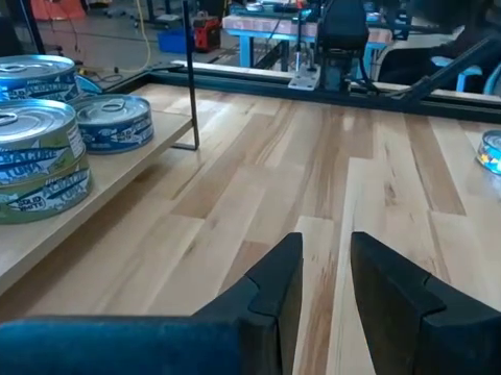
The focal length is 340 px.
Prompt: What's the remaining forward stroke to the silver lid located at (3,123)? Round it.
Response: 14 centimeters

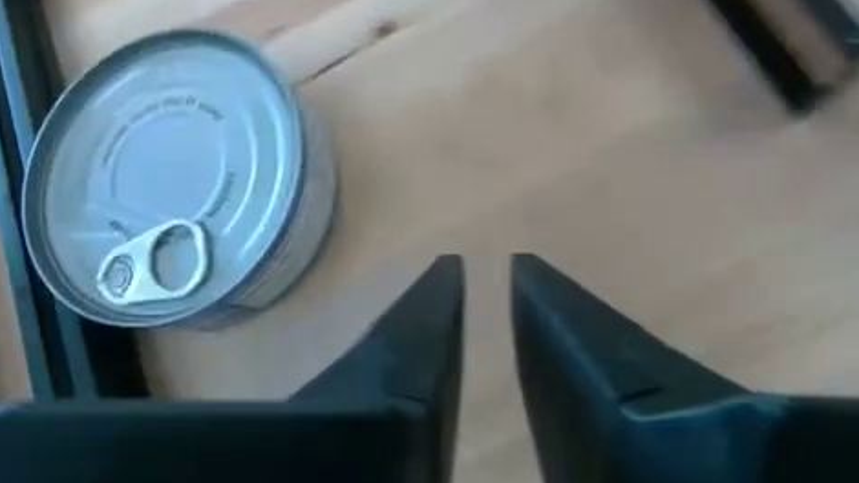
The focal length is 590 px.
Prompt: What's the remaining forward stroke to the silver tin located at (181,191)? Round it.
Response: 5 centimeters

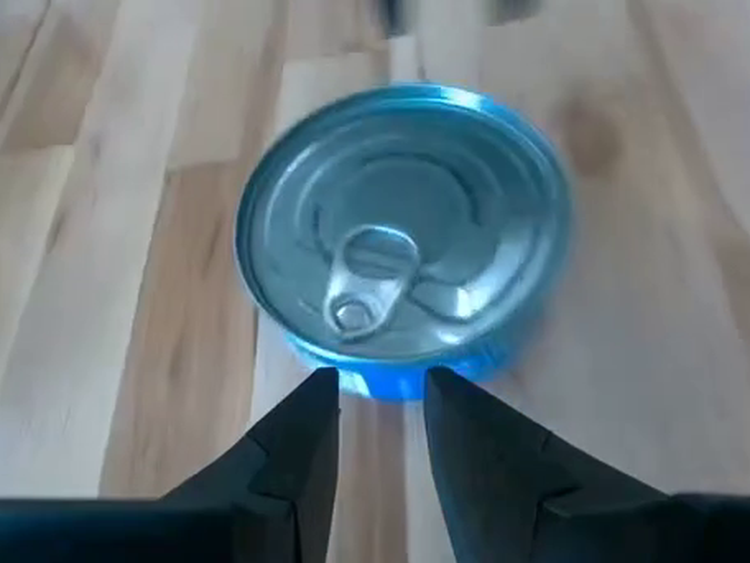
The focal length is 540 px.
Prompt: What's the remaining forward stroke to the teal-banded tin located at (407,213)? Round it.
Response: 6 centimeters

